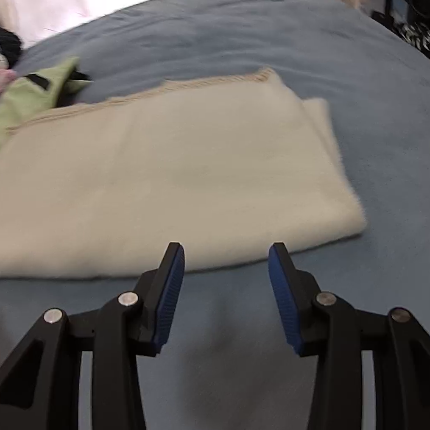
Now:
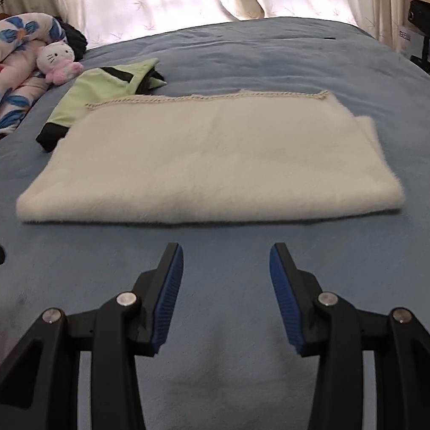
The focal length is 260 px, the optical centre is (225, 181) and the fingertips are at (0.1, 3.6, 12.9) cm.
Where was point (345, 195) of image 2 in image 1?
[286, 226]
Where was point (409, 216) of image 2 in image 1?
[372, 241]
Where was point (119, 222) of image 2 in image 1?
[43, 277]
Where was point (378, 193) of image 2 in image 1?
[331, 217]
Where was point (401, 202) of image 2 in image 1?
[362, 228]
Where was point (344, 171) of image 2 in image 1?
[286, 189]
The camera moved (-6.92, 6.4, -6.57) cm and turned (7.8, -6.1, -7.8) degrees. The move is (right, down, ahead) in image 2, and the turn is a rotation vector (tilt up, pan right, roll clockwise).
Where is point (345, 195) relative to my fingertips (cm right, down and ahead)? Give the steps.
Same point in image 1: (286, 226)
Lens distortion: large, but it has little effect on this depth
With the camera's turn undone = (286, 226) rotated by (-7.8, 6.1, 7.8) degrees = (309, 276)
Disparity in y = 276 - 195 = 81 px
Pixels from centre = 276 - 181 = 95 px
Depth = (focal length * move down - pixels from centre * move ahead) / disparity = (260 * 6.4 - 95 * (-6.57)) / 81 = (1664 - (-624.15)) / 81 = 2288.15 / 81 = 28.2 cm
Right of the camera ≈ 14.0 cm
Down from the camera ≈ 1.7 cm
Offset = (right, down, depth) - fingertips = (14.0, 1.7, 28.2) - (0.1, 3.6, 12.9) = (13.9, -1.9, 15.3) cm
Between the fingers? no
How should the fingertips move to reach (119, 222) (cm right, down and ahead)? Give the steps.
Same point in image 1: (43, 277)
Lens distortion: too large to triangulate
Depth by eye ≈ 30.8 cm
Right of the camera ≈ -13.5 cm
Down from the camera ≈ 5.2 cm
Offset = (right, down, depth) - fingertips = (-13.5, 5.2, 30.8) - (0.1, 3.6, 12.9) = (-13.6, 1.6, 17.9) cm
Between the fingers? no
